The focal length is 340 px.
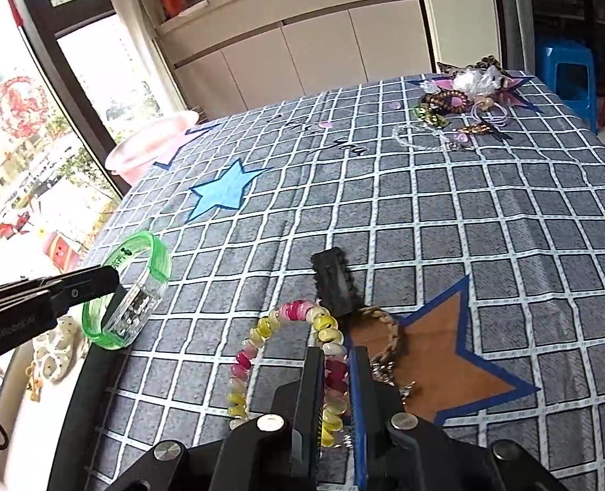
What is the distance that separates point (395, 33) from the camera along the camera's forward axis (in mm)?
1138

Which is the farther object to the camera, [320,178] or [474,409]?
[320,178]

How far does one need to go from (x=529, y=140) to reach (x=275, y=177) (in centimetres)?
32.2

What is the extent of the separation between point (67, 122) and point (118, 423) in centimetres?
130.2

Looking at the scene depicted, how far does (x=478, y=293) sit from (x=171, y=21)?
1.585m

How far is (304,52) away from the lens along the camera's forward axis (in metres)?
1.267

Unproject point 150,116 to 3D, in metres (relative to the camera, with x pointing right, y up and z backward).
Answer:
(-0.766, 0.656, -1.473)

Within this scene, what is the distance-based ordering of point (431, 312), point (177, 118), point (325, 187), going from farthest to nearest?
point (177, 118), point (325, 187), point (431, 312)

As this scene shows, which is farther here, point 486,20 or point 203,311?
point 486,20

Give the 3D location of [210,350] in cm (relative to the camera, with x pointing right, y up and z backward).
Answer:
(-7.8, -8.5, -26.1)

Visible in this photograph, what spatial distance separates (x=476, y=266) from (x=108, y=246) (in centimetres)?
49.4

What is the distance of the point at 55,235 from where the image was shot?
96.9 cm

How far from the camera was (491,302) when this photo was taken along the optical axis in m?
0.209

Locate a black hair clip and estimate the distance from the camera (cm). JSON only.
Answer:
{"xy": [333, 281], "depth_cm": 26.6}

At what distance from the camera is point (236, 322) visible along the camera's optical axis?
27.3 centimetres

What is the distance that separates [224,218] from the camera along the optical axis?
1.263 feet

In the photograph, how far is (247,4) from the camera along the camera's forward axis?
3.660ft

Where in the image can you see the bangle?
(155,256)

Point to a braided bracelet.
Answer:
(390, 331)

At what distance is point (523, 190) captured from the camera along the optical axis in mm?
271
